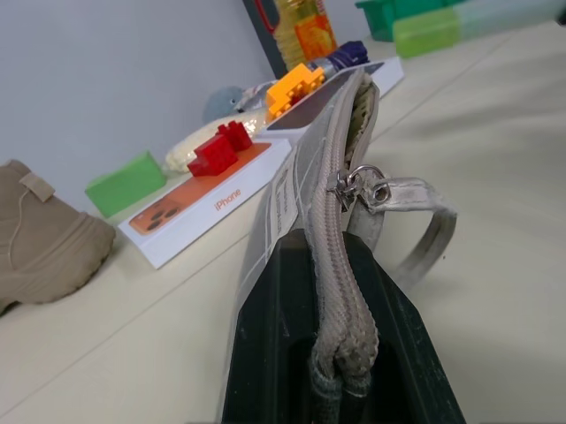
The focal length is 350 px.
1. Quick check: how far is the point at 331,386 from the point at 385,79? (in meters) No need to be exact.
Straight line: 0.40 m.
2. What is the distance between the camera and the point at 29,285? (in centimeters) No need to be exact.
Maybe 32 cm.
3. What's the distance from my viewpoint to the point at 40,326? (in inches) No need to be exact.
The point at 40,326 sits about 12 in away.
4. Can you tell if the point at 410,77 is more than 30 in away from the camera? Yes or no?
no
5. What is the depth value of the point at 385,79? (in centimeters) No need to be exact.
Depth: 40 cm.
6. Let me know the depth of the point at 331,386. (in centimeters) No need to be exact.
Approximately 6 cm.
